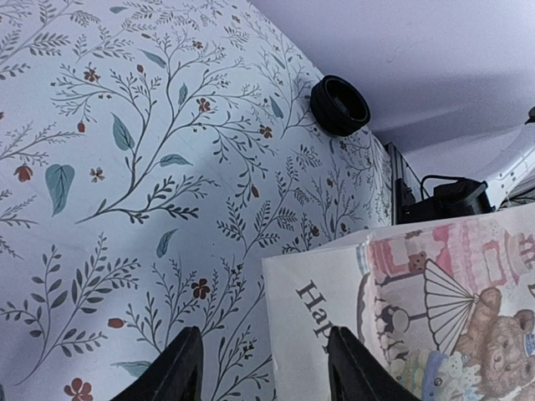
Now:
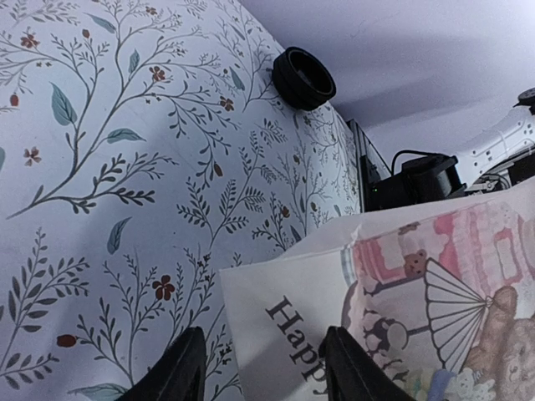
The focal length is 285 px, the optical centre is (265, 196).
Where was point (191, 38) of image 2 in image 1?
[234, 70]
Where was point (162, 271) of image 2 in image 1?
[200, 275]
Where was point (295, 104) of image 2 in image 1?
[331, 130]
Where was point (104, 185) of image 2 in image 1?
[156, 202]
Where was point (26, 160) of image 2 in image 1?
[92, 178]
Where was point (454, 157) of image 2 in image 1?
[484, 182]
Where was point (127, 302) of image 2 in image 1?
[169, 297]
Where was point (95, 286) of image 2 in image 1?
[144, 282]
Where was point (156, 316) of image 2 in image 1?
[192, 311]
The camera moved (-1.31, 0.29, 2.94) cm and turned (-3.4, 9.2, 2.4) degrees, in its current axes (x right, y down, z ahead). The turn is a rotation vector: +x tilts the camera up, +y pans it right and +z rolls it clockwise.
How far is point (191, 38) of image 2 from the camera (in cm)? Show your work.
Same point in image 1: (234, 70)
Lens distortion: too large to triangulate
Depth by eye: about 25.7 cm
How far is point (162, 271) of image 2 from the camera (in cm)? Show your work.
Same point in image 1: (200, 275)
Lens distortion: too large to triangulate
Depth by eye: about 15.1 cm
